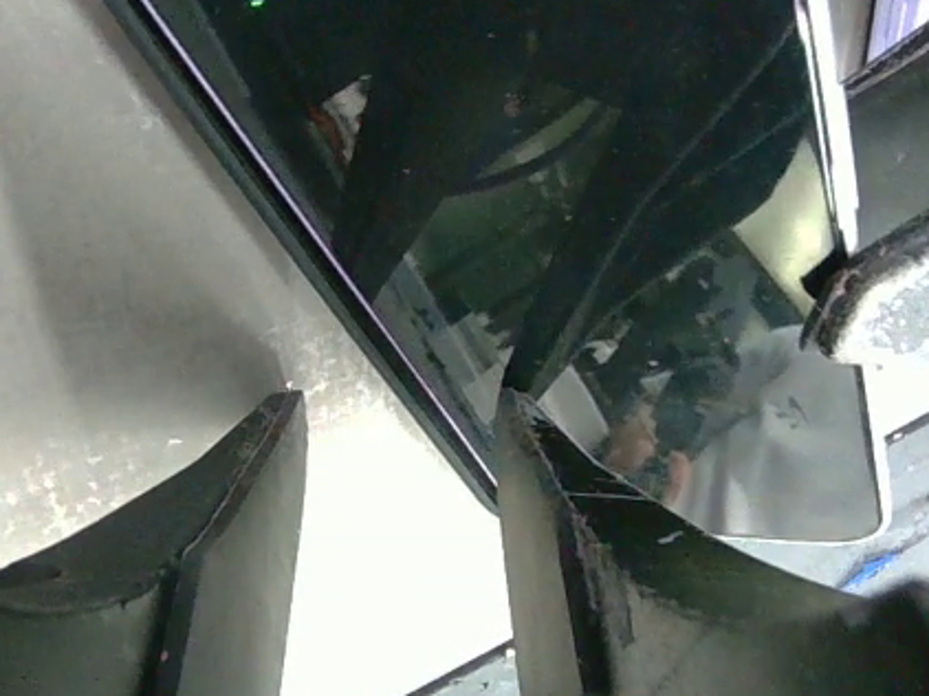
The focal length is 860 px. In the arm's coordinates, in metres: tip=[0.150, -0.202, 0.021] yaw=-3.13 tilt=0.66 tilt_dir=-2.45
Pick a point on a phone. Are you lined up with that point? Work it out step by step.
Phone: pixel (492, 27)
Spot straight below the gripper: (366, 384)
Error right in the picture: about 0.007 m
Error up in the picture: about 0.066 m
Picture right, in the arm's axes = (cos(yaw), sin(yaw)) = (cos(-3.13), sin(-3.13)) = (-1.000, -0.012)
Picture up, in the arm's axes = (-sin(yaw), cos(yaw)) = (0.012, -1.000)
Move = error right * picture right + error up * picture up = 0.007 * (-1.000, -0.012) + 0.066 * (0.012, -1.000) = (-0.006, -0.066) m
New position = tip + move = (0.150, -0.202) + (-0.006, -0.066) = (0.144, -0.268) m
Distance to move = sqrt((-0.006)^2 + (-0.066)^2) = 0.066 m
Lined up (within 0.02 m)? 0.066 >= 0.02, so no
